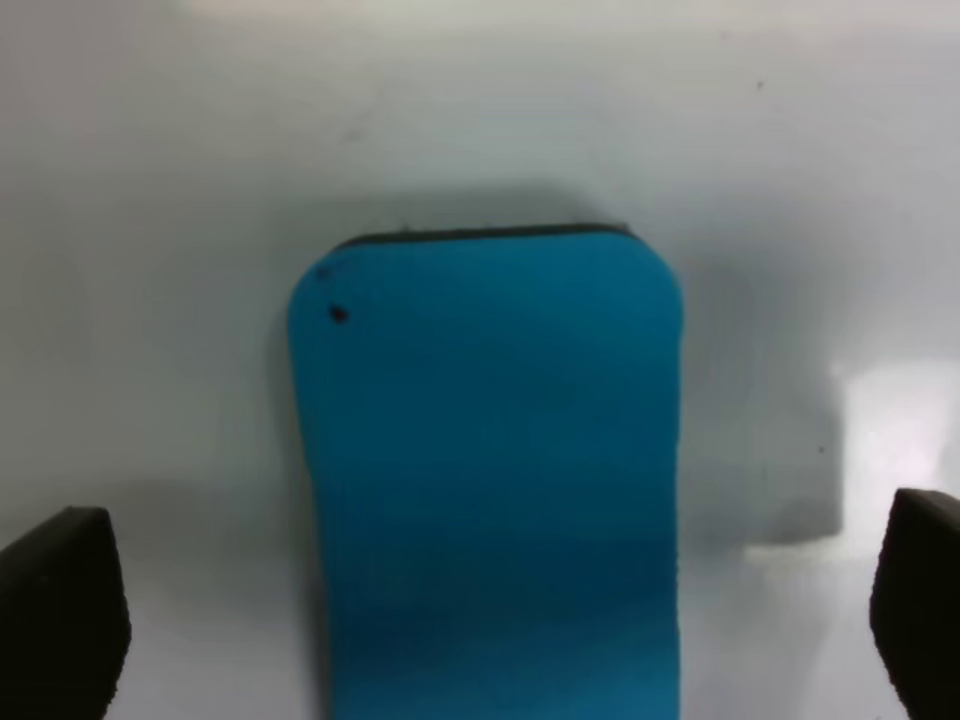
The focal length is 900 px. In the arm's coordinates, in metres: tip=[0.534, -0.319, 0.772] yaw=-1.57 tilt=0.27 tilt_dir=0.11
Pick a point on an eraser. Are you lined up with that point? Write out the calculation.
Eraser: pixel (489, 479)
Spot straight below the gripper: (511, 564)
Offset right in the picture: about -0.003 m
Offset up in the picture: about 0.013 m
Picture right, in the arm's axes = (cos(yaw), sin(yaw)) = (cos(-1.57), sin(-1.57)) = (0.001, -1.000)
Picture up, in the arm's axes = (-sin(yaw), cos(yaw)) = (1.000, 0.001)
Move = offset right * picture right + offset up * picture up = -0.003 * (0.001, -1.000) + 0.013 * (1.000, 0.001) = (0.013, 0.003) m
New position = tip + move = (0.534, -0.319) + (0.013, 0.003) = (0.547, -0.316) m
Length of the move = sqrt(0.013^2 + 0.003^2) = 0.013 m
Lined up (within 0.02 m)? 0.013 < 0.02, so yes
